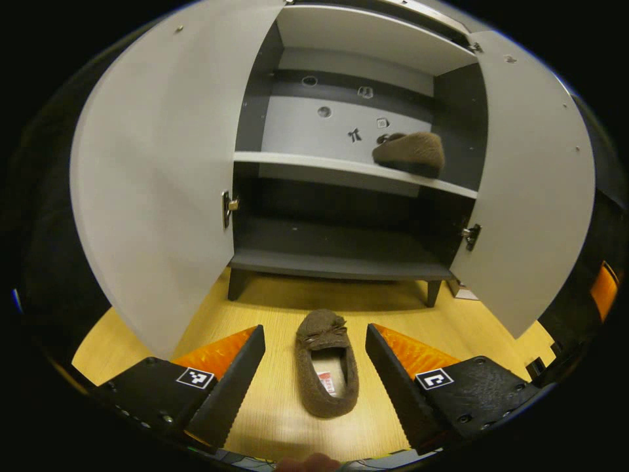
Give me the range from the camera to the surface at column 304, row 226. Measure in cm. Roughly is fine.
51 centimeters.
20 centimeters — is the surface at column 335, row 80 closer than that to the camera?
No.
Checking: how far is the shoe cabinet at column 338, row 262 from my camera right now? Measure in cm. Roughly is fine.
36 centimeters.
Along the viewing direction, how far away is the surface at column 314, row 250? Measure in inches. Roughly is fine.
16 inches.
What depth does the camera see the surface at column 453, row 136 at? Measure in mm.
378 millimeters.
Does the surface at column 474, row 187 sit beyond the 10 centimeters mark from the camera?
Yes.
